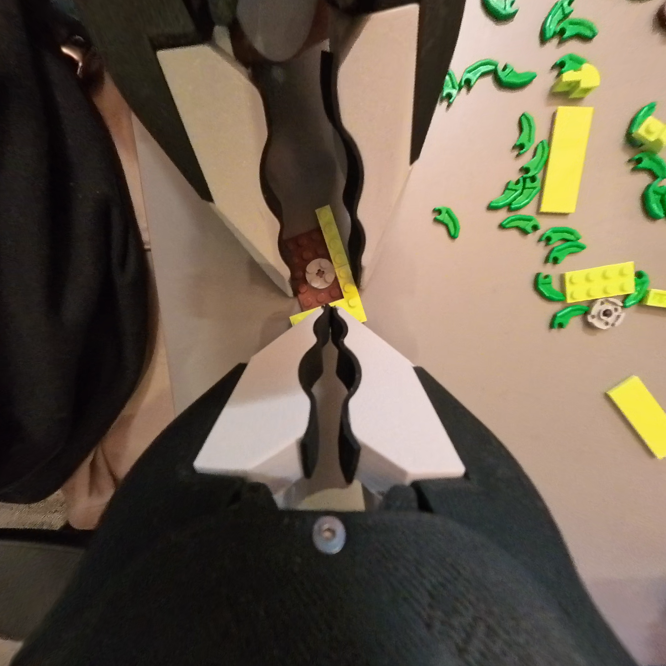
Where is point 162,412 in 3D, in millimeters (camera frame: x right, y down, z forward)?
(-132, 61, 218)

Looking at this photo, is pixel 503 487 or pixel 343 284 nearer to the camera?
pixel 503 487

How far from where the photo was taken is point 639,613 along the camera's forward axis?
17.6 cm

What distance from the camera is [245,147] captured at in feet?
0.308

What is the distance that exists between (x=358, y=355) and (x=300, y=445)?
4.0cm

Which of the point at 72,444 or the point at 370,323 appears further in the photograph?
the point at 72,444

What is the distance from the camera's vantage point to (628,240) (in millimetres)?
150

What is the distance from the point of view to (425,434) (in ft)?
0.236

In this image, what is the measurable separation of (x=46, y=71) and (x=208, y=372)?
177 mm

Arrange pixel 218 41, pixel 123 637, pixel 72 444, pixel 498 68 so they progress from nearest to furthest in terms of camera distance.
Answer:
pixel 123 637 → pixel 218 41 → pixel 498 68 → pixel 72 444

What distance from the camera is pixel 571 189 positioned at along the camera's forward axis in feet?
0.478

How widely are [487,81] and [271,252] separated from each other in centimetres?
13.8

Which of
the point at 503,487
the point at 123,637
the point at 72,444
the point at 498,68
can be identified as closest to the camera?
the point at 123,637

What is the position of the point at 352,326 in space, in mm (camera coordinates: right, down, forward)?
(8, -2, 115)

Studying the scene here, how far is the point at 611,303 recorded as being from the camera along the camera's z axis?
15.2cm

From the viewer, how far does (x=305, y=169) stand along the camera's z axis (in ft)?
0.508

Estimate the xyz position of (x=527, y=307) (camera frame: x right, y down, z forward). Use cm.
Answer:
(10.5, -1.4, 15.7)

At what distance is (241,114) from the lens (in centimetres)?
8.8

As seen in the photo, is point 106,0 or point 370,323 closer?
point 106,0

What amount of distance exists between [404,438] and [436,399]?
0.059 ft

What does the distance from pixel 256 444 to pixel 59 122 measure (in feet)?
0.658

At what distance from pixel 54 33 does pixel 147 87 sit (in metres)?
0.185

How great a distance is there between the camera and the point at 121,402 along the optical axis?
0.198m
